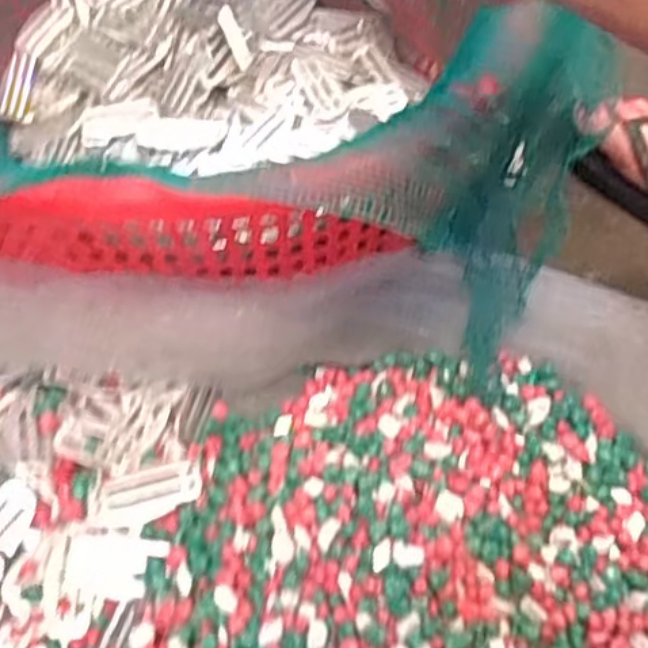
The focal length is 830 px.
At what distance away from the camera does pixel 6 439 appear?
1.830 ft

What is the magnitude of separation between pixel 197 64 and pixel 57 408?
288mm

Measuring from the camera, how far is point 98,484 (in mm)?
526

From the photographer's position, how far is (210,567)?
1.654ft

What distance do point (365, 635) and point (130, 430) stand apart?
188 millimetres

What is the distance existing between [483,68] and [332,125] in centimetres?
19.9

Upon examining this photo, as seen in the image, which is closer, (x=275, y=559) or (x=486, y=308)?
(x=275, y=559)

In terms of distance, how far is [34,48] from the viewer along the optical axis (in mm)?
682

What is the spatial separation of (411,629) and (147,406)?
8.35 inches

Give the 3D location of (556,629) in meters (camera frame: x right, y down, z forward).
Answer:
(0.133, 0.169, 0.497)

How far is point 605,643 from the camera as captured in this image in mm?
487

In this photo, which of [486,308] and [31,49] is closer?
[486,308]

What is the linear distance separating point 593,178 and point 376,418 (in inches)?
10.44

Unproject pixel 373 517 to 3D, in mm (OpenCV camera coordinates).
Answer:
(30, 110, 507)

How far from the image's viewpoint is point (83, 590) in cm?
50.4

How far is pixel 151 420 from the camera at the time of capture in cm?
55.3

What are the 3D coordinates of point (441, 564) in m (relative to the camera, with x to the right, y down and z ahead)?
(0.069, 0.137, 0.509)

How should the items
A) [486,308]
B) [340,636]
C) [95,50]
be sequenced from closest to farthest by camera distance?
[340,636] → [486,308] → [95,50]

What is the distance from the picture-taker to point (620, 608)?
19.30 inches

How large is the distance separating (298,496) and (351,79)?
0.332 metres

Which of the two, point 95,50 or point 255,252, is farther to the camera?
point 95,50

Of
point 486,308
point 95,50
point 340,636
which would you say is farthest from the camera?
point 95,50

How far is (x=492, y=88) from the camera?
43.2 cm
